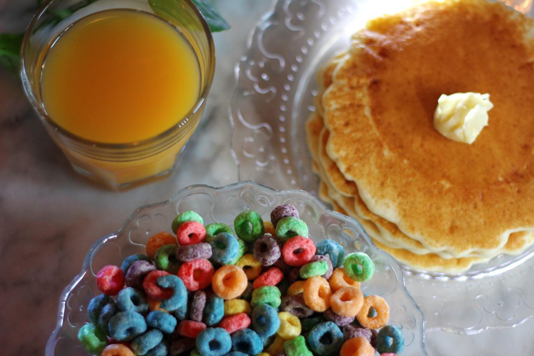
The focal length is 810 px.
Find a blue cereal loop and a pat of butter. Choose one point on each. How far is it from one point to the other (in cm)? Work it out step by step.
Blue cereal loop: at (127, 325), depth ~ 31.5 cm
Pat of butter: at (462, 115), depth ~ 38.8 cm
Gap across the image ~ 17.1 cm
Depth gap = 38.8 - 31.5 = 7.3 cm
Distance = sqrt(gap across the image**2 + depth gap**2) = sqrt(17.1**2 + 7.3**2) = 18.6 cm
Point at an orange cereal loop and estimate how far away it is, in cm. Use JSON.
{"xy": [229, 281], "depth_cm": 32.8}
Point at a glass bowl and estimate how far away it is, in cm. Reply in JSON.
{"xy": [227, 213], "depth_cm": 38.2}
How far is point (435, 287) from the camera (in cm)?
40.3
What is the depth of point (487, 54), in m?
0.42
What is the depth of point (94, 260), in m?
0.36
